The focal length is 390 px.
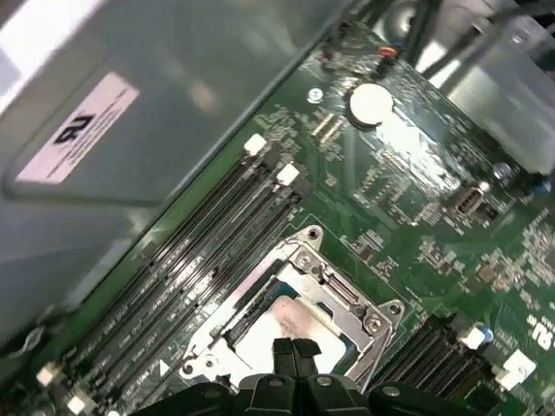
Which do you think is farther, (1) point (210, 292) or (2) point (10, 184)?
(1) point (210, 292)

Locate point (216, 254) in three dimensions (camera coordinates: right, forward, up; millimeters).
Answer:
(-31, 193, -23)

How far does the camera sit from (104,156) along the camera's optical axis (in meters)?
0.102

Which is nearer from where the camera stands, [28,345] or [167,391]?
[28,345]

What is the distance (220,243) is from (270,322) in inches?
1.79

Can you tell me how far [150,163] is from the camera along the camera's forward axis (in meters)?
0.134

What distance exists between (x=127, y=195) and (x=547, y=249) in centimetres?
20.1

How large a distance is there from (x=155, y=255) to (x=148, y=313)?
0.098ft

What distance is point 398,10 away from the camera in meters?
0.210

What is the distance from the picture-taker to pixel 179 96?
113mm

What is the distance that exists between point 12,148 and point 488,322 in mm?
212

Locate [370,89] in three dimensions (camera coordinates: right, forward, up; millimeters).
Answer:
(45, 189, 58)

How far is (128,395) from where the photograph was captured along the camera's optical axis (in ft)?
0.639

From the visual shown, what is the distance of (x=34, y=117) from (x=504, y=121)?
0.719 feet

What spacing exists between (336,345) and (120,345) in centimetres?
10.9

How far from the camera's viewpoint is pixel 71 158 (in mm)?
89

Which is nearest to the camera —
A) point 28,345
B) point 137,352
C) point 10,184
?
point 10,184

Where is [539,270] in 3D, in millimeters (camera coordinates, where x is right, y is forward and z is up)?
(132, 195, -31)

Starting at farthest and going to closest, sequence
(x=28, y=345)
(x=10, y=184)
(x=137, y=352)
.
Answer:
(x=137, y=352) > (x=28, y=345) > (x=10, y=184)

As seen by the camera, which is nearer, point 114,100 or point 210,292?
point 114,100

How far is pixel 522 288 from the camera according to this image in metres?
0.195

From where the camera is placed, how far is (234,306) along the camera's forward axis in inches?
7.59

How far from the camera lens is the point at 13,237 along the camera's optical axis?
95 mm
